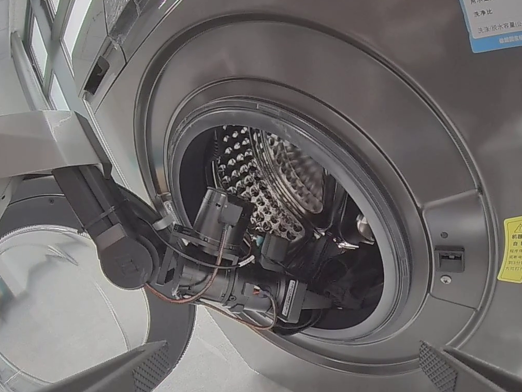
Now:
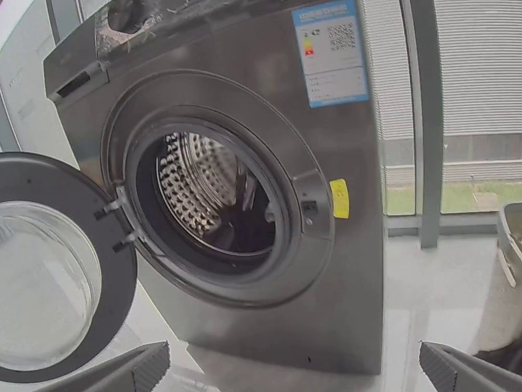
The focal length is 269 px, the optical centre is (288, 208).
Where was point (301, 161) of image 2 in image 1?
[447, 172]
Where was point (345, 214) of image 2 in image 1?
[519, 277]
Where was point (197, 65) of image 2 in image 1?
[232, 2]
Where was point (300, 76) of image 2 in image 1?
out of view
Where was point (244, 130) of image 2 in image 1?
[328, 112]
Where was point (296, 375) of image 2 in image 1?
out of view
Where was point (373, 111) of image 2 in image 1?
out of view
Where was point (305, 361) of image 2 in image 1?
out of view
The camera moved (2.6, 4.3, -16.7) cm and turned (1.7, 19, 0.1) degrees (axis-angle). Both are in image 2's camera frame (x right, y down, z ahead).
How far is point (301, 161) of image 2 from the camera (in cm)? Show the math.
In image 1: (447, 172)
Lens distortion: too large to triangulate
Estimated depth: about 34.3 cm
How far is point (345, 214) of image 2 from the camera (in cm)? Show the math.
In image 1: (519, 277)
Lens distortion: too large to triangulate
Estimated depth: about 35.5 cm
